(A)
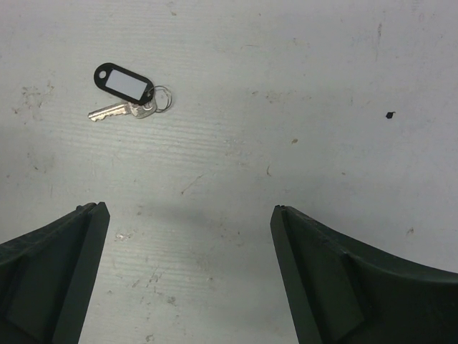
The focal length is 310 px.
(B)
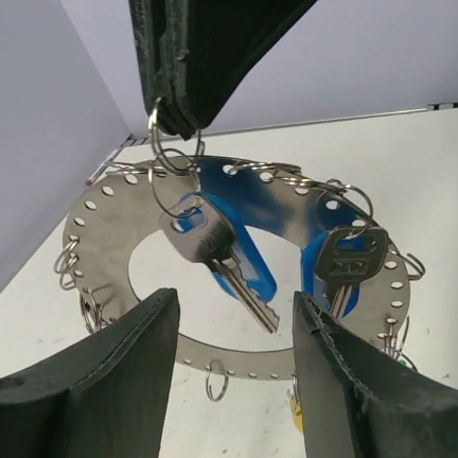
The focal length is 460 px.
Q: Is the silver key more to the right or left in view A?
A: Left.
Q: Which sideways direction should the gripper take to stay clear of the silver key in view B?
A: Left.
